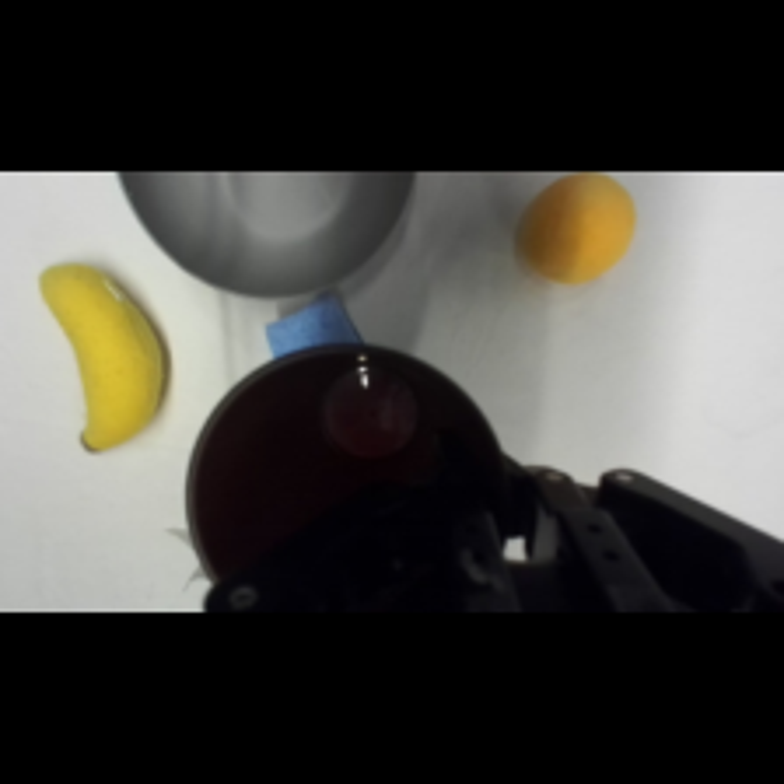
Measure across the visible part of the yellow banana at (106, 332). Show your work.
Actual size ~ 12.7 cm
Edge pixels: (88, 264), (135, 436)
Apparent size = sqrt((135 - 88)**2 + (436 - 264)**2) = 178 px
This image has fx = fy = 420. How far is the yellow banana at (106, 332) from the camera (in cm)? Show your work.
Depth = focal length * actual size / apparent size = 420 * 12.7 / 178 = 30.0 cm
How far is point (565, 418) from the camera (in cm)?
33.9
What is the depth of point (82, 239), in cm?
31.3
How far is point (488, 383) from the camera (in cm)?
33.3
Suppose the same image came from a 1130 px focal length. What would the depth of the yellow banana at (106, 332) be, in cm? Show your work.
Depth = focal length * actual size / apparent size = 1130 * 12.7 / 178 = 80.6 cm
